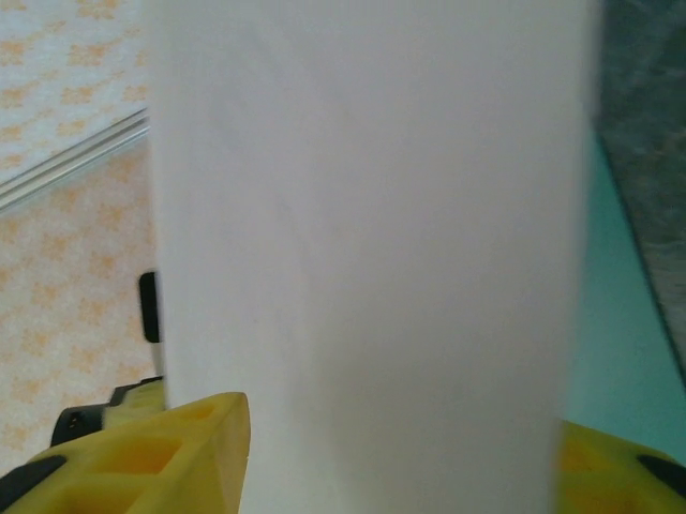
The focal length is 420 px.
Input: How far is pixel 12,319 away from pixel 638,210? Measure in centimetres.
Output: 98.1
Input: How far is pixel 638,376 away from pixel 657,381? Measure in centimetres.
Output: 0.7
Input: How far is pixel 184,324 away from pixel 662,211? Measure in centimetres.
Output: 16.5
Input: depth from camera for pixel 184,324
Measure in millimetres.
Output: 176
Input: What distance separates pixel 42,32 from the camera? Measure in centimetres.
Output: 47.1
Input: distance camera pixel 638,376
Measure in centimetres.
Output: 10.2
